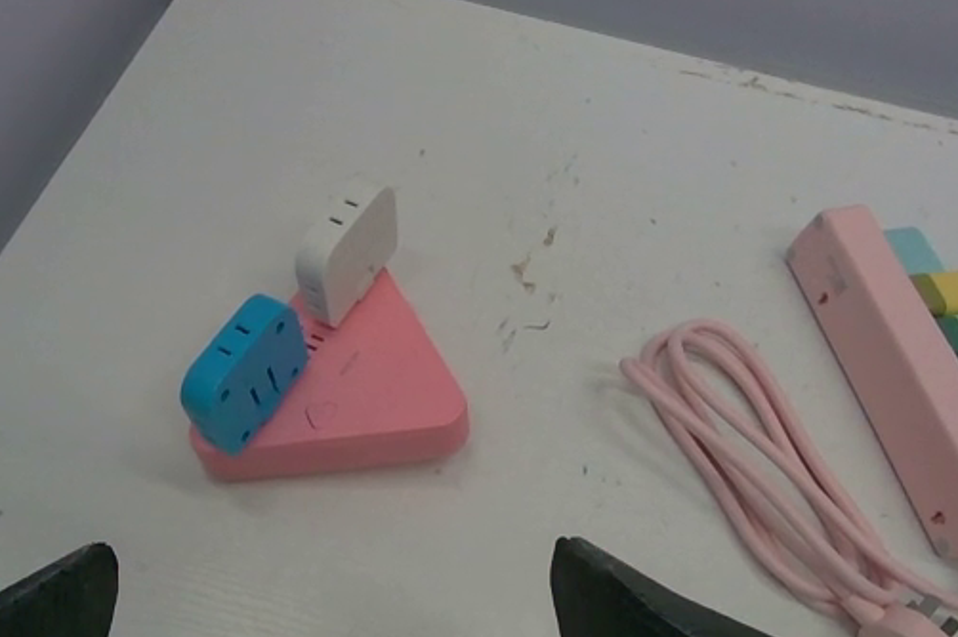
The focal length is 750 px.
1. Which way should the wrist camera pan, left or right, to push the blue plug at [239, 378] out of the image soonest?
Right
2. Pushed sideways the short way to the frame's border, which border does the blue plug at [239, 378] hit, right or left?
Left
